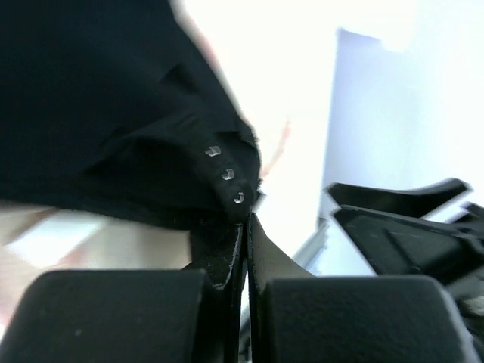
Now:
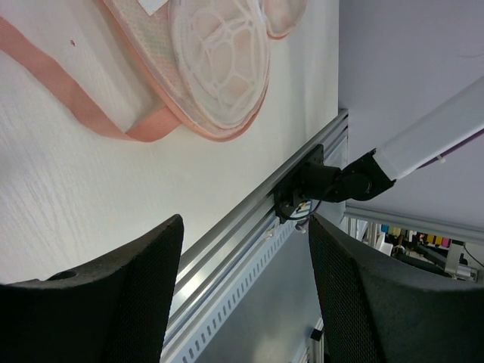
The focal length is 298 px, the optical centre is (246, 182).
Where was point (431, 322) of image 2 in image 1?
on the gripper
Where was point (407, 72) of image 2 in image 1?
hidden
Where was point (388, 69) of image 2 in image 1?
hidden
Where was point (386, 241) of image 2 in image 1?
hidden
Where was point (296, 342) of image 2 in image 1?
out of view
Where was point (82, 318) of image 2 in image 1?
on the gripper
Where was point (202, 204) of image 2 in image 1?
out of view
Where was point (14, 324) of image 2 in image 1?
on the gripper
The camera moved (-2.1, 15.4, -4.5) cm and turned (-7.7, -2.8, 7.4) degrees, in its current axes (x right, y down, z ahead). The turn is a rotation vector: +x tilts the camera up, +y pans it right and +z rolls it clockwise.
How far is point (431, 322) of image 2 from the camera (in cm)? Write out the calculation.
Match in image 1: it moves with the camera, so can't triangulate
Depth ~ 5.2 cm
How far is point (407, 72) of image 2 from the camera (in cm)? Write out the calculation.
Match in image 1: hidden, so can't triangulate
Depth ~ 63.6 cm
